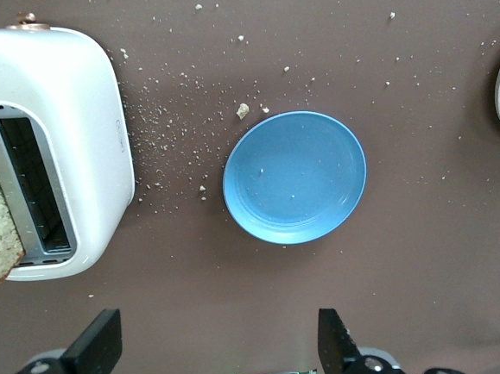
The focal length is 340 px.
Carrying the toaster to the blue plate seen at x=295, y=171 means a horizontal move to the right in the frame.
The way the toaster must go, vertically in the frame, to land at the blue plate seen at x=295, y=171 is down.
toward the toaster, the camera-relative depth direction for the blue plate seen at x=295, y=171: closer
